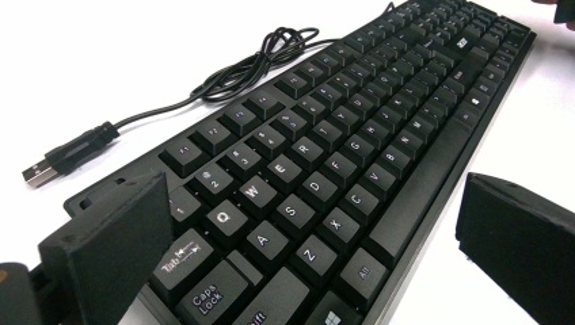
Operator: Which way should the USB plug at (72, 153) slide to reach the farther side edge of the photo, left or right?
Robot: right
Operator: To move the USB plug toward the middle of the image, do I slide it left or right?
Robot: right
